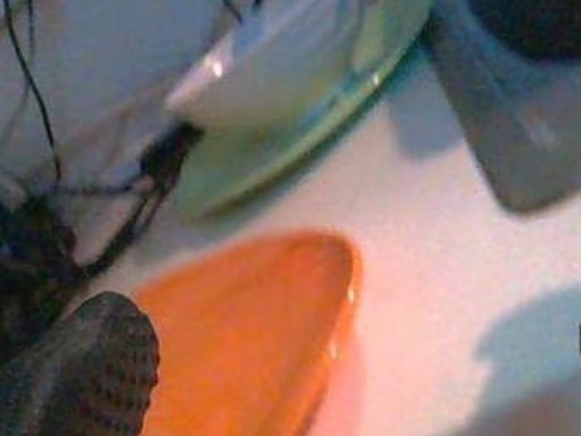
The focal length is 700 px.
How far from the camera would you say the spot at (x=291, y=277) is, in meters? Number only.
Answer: 0.278
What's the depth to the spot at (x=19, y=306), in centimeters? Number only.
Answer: 54.6
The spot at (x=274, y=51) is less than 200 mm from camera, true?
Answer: no
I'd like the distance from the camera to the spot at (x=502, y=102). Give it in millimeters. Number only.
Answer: 299
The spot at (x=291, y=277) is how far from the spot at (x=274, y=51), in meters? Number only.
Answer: 0.181
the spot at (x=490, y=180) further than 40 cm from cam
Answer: no
